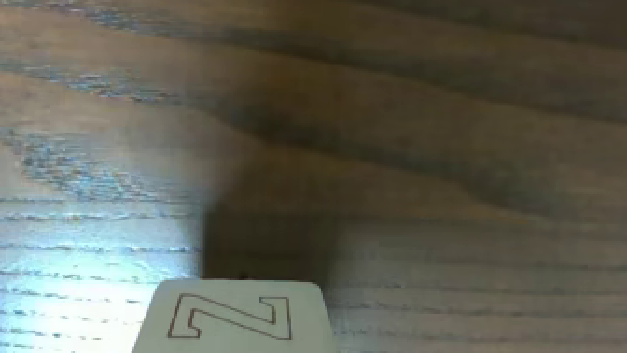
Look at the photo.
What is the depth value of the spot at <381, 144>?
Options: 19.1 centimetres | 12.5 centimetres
12.5 centimetres
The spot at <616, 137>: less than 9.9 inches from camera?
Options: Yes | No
Yes
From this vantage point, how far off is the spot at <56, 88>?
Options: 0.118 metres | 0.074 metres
0.118 metres
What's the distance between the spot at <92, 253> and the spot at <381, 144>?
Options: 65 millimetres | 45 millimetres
65 millimetres
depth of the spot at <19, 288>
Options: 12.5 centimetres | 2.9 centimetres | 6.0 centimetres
12.5 centimetres
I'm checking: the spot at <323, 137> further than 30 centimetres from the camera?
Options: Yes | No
No
